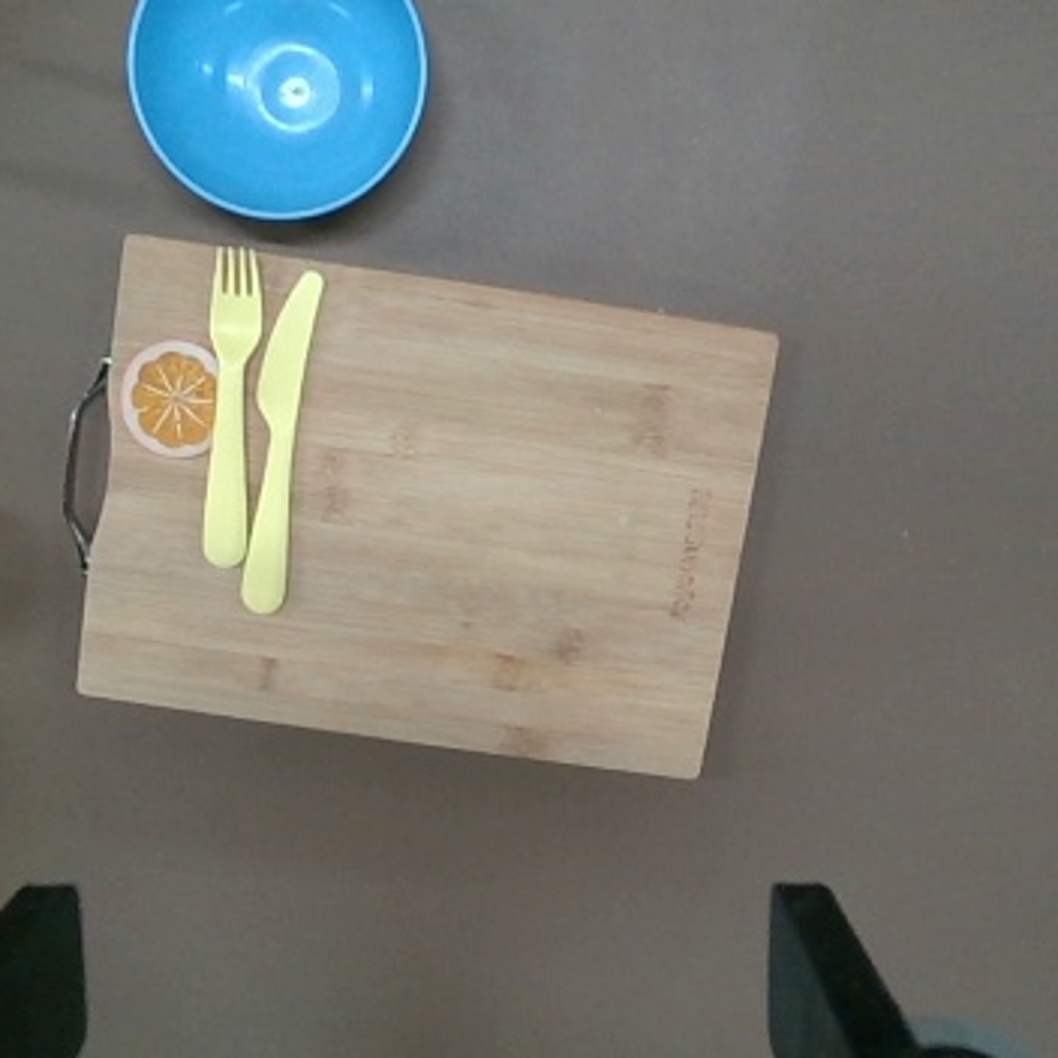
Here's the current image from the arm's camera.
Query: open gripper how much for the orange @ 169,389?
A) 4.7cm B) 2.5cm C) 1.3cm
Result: A
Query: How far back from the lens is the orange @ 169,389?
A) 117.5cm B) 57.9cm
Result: B
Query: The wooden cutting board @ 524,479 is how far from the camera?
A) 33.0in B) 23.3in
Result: B
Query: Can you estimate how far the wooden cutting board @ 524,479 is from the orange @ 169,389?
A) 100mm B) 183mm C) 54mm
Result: B
